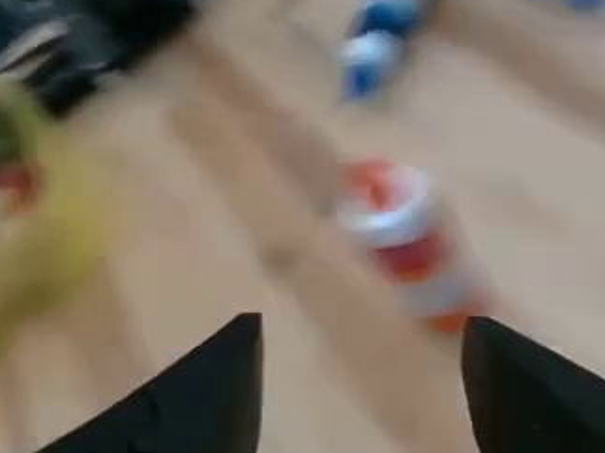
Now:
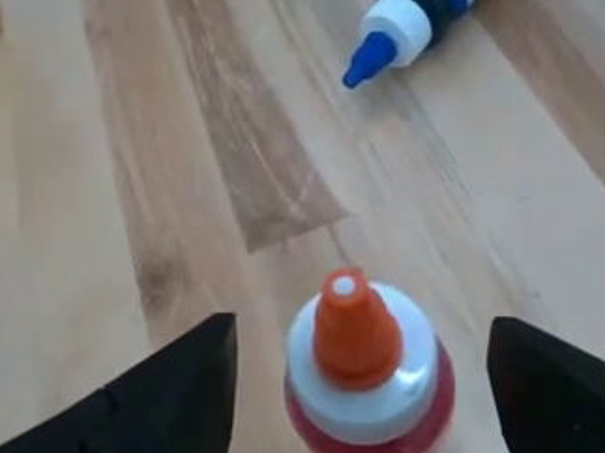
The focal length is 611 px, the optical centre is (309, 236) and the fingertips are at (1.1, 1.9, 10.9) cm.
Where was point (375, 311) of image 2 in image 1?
[395, 185]
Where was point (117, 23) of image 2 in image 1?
[186, 124]
